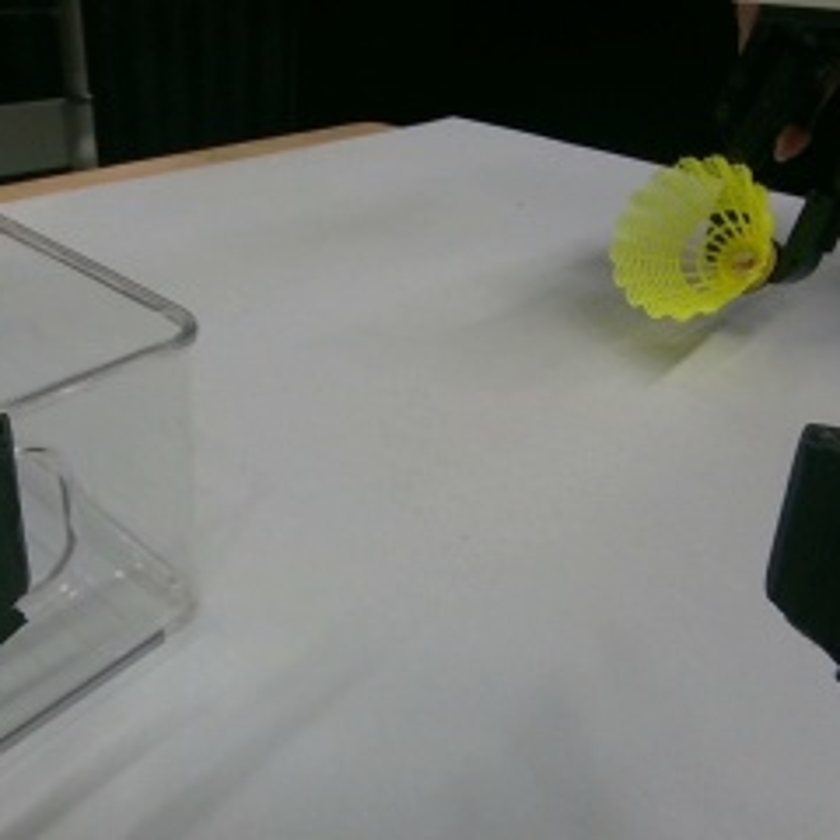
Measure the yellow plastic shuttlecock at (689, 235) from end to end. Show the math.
Actual size ≈ 5.8 cm
Endpoints: (656, 177), (728, 301)
Size in the image = √((728 − 656)² + (301 − 177)²) = 143 px
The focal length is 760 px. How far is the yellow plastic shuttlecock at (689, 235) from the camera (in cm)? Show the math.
Distance = focal length × actual size / size in the image = 760 × 5.8 / 143 = 30.8 cm
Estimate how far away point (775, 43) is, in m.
0.316
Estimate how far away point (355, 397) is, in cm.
27.8
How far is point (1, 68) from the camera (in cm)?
147.1
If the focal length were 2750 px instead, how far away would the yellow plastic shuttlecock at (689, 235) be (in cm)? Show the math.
Distance = focal length × actual size / size in the image = 2750 × 5.8 / 143 = 111.5 cm
